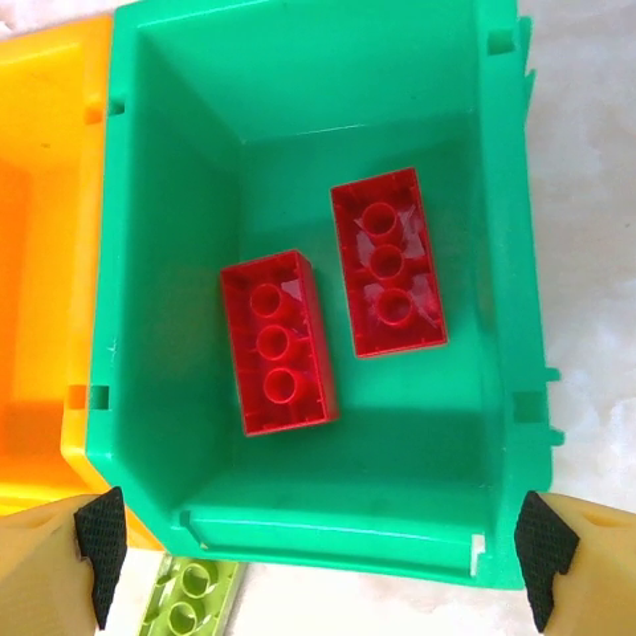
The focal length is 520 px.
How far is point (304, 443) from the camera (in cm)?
21.0
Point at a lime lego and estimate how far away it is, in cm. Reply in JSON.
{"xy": [194, 598], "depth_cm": 20.5}
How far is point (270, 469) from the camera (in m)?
0.212
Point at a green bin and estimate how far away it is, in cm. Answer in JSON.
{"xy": [171, 265], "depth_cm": 18.0}
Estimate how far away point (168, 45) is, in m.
0.169
